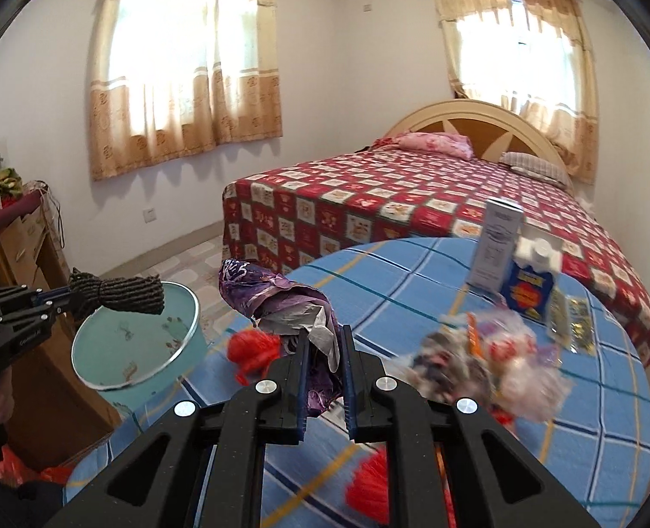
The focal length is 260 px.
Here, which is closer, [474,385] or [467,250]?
[474,385]

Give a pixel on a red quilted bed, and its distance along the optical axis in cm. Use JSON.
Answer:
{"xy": [410, 194], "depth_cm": 76.3}

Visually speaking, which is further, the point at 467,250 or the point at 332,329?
the point at 467,250

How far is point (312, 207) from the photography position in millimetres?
811

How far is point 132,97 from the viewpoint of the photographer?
1025 mm

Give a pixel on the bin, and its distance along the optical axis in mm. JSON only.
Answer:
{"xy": [187, 348], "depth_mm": 264}

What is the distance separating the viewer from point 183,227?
1.743 metres

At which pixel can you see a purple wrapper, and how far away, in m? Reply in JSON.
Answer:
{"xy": [277, 295], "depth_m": 0.132}

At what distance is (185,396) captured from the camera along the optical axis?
0.634ft

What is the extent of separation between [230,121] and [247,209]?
3.347 feet

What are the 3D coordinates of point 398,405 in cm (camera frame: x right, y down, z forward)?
(2.1, 3.9, 6.4)

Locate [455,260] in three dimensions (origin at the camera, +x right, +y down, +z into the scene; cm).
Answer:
(21.3, -0.6, 39.8)

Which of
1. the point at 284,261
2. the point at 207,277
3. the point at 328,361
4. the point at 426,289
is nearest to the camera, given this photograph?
the point at 328,361

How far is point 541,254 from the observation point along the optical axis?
250 mm

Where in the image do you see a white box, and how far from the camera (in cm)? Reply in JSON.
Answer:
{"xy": [496, 250], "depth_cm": 30.8}

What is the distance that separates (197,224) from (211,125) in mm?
742

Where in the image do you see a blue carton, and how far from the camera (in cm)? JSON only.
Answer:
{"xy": [530, 284], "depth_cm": 27.4}

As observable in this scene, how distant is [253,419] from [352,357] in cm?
4.3

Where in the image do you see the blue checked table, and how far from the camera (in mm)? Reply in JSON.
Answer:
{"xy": [410, 267], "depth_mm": 382}

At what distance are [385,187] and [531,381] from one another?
78.0cm

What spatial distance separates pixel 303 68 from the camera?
201.5 centimetres

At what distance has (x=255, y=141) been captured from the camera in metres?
1.975

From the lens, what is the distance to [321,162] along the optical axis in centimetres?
132.1
